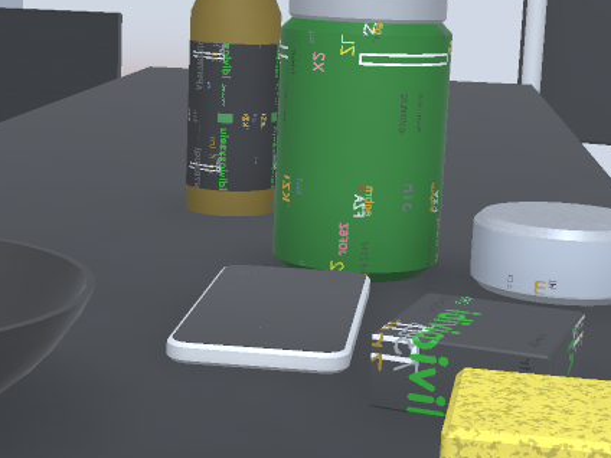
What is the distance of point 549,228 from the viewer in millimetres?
649

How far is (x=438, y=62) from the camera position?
2.206ft

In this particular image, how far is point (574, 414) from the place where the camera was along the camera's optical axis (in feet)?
1.19

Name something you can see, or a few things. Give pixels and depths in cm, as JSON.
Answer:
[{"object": "can", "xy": [561, 252], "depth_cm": 64.5}, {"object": "phone", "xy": [274, 320], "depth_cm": 56.9}]

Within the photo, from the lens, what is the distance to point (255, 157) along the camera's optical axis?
83.6cm

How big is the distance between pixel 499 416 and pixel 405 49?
32.7cm

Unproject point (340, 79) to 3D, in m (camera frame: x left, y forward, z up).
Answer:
(-0.016, 0.659, 0.069)

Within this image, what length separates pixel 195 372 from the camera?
52.2cm

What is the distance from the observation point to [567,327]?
504mm

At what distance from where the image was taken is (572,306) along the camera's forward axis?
652 mm

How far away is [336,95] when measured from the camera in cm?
66.1

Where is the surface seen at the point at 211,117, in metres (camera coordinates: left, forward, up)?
(0.055, 0.830, 0.065)
